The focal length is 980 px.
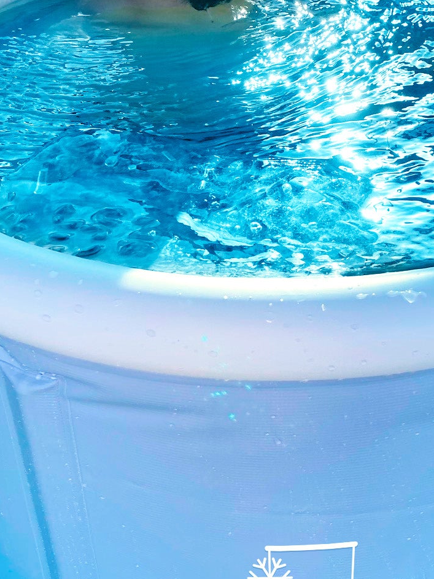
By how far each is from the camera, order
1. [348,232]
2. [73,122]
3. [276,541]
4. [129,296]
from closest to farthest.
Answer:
1. [129,296]
2. [276,541]
3. [348,232]
4. [73,122]

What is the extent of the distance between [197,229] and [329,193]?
26 cm

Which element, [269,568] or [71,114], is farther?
[71,114]

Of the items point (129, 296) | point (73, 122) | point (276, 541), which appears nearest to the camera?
point (129, 296)

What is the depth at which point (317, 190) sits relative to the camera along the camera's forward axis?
1.71 meters

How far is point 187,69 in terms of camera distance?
7.89ft

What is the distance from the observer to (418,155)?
183cm

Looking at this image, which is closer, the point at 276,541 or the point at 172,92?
the point at 276,541

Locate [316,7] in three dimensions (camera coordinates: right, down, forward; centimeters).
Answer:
(28, -79, 269)

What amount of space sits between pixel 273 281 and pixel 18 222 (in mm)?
697

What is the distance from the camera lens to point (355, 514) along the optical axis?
1243 mm

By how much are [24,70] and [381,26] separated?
3.09 feet

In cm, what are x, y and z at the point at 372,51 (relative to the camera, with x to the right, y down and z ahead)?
(39, -60, 242)

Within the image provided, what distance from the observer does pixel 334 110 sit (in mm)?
2101

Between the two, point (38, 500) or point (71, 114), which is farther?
point (71, 114)

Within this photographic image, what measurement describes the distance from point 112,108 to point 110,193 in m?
0.49

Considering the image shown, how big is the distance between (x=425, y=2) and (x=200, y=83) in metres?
0.75

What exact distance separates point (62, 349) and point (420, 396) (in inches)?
16.3

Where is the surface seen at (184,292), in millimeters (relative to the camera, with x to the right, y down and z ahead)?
(-34, 3, 1052)

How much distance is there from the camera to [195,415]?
1148mm

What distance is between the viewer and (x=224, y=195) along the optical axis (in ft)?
5.66

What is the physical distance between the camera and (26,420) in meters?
1.29

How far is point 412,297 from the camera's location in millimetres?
1030
